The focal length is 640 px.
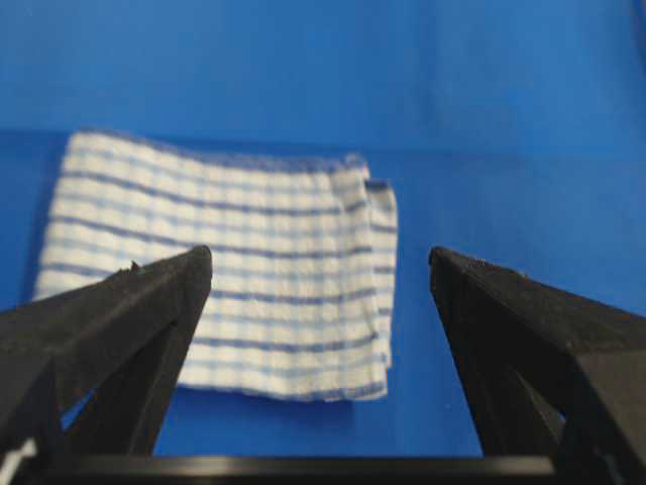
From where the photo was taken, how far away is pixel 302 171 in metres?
0.39

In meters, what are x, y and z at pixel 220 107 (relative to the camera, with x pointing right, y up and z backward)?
(-0.059, 0.084, -0.415)

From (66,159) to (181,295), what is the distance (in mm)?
247

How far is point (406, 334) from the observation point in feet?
1.15

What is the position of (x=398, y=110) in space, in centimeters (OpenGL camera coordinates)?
(5.8, 8.6, -43.0)

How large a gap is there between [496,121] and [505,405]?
1.109ft

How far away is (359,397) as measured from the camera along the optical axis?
1.025 ft

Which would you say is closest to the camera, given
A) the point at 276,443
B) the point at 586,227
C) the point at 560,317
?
the point at 560,317

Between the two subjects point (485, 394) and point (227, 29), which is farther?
point (227, 29)

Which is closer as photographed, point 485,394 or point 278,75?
point 485,394

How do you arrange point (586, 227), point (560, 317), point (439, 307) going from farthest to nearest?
point (586, 227) > point (439, 307) > point (560, 317)

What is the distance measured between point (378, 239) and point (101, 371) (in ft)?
0.90

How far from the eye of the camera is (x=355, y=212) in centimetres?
36.9

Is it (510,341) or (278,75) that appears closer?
(510,341)

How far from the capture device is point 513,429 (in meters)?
0.12

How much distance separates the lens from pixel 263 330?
13.31 inches

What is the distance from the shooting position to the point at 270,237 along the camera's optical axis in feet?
1.19

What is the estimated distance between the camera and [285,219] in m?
0.37

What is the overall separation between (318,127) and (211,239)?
0.11 m

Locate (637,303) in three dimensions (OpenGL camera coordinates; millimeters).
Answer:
(192, -38, -377)

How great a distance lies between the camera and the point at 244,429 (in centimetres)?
31.7

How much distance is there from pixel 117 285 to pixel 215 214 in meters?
0.24

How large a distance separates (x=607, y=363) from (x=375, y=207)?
0.28 metres
